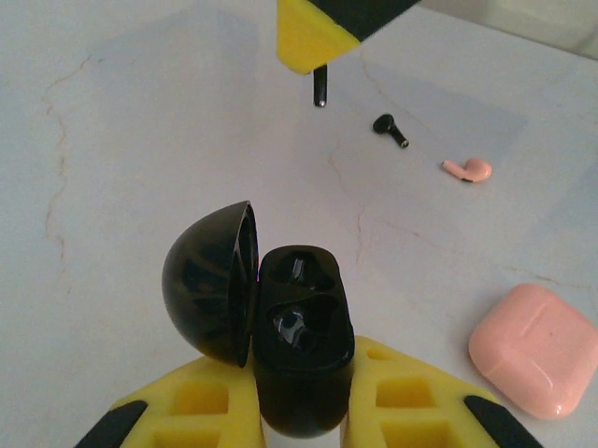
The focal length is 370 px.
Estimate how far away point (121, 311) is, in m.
0.159
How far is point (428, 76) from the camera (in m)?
0.366
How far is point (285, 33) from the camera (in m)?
0.141
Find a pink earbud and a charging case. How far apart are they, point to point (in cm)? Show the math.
Pink earbud: at (467, 169), depth ≈ 25.7 cm
Charging case: at (302, 327), depth ≈ 7.8 cm
Gap in the image plane ≈ 13.2 cm
Depth gap = 25.7 - 7.8 = 17.9 cm
Distance = √(gap in the image plane² + depth gap²) = √(13.2² + 17.9²) = 22.2 cm
